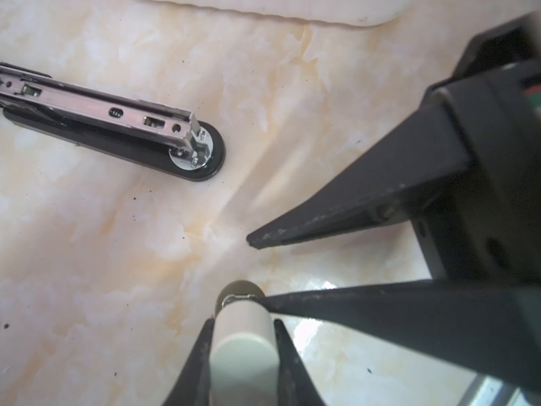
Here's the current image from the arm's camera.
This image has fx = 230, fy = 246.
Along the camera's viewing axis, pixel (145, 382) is 0.13 m out.
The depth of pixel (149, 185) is 0.14 m.
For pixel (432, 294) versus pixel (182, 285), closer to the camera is pixel (432, 294).
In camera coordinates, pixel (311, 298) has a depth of 0.08 m.
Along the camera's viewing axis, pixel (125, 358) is 0.13 m out.
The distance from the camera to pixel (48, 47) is 0.15 m.
